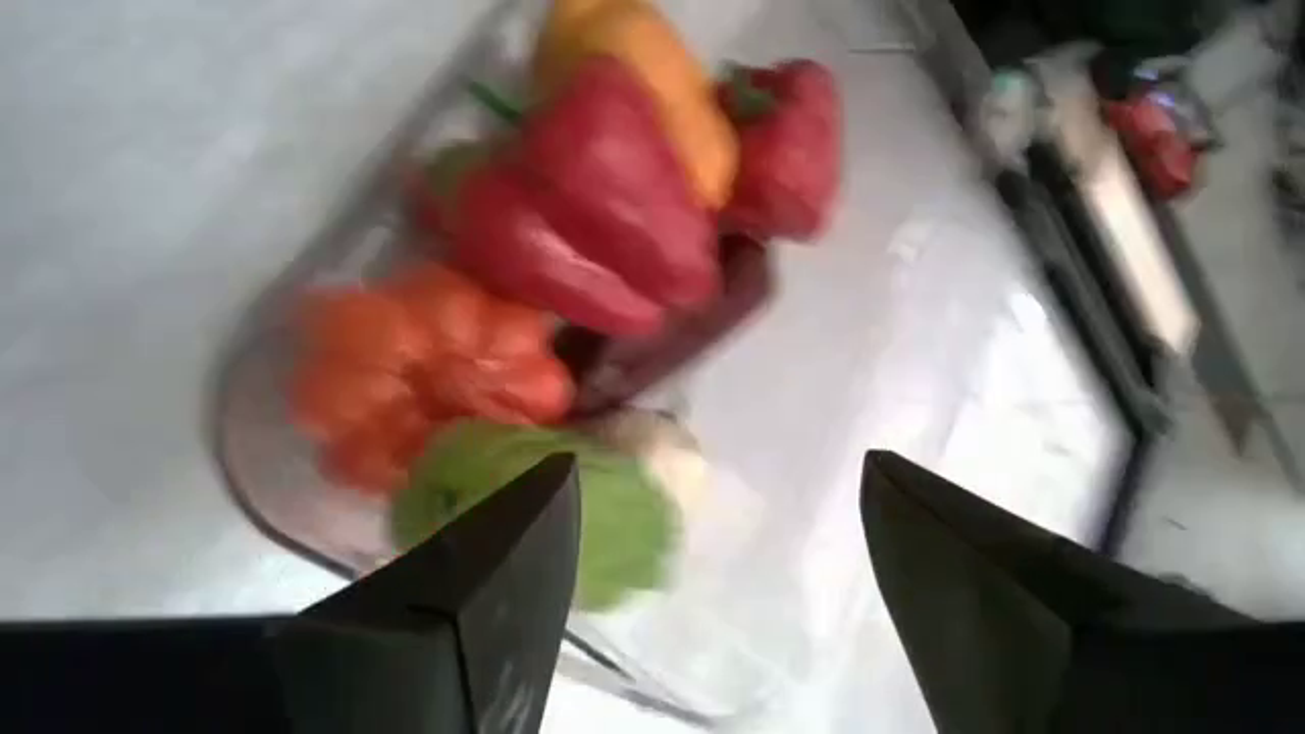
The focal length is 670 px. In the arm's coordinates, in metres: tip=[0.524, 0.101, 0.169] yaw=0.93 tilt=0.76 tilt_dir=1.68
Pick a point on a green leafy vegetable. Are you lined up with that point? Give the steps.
Green leafy vegetable: at (478, 457)
Spot straight below the gripper: (427, 469)
Error right in the picture: about -0.012 m, after correcting for the viewing angle (in raw pixels, the point is right of the landing spot)
Error up in the picture: about 0.005 m
Picture right, in the arm's axes = (cos(yaw), sin(yaw)) = (cos(0.93), sin(0.93)) = (0.598, 0.802)
Picture up, in the arm's axes = (-sin(yaw), cos(yaw)) = (-0.802, 0.598)
Move = error right * picture right + error up * picture up = -0.012 * (0.598, 0.802) + 0.005 * (-0.802, 0.598) = (-0.011, -0.007) m
Goal = tip + move = (0.524, 0.101) + (-0.011, -0.007) = (0.513, 0.094) m
Distance to move = sqrt((-0.011)^2 + (-0.007)^2) = 0.013 m
Lined up (within 0.02 m)? 0.013 < 0.02, so yes
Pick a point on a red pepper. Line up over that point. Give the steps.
Red pepper: at (781, 98)
Spot straight below the gripper: (427, 469)
Error right in the picture: about 0.123 m
Error up in the picture: about 0.158 m
Picture right, in the arm's axes = (cos(yaw), sin(yaw)) = (cos(0.93), sin(0.93)) = (0.598, 0.802)
Picture up, in the arm's axes = (-sin(yaw), cos(yaw)) = (-0.802, 0.598)
Move = error right * picture right + error up * picture up = 0.123 * (0.598, 0.802) + 0.158 * (-0.802, 0.598) = (-0.053, 0.193) m
Goal = tip + move = (0.524, 0.101) + (-0.053, 0.193) = (0.471, 0.294) m
Distance to move = sqrt((-0.053)^2 + 0.193^2) = 0.200 m
Already lined up (within 0.02 m)? 0.200 >= 0.02, so no
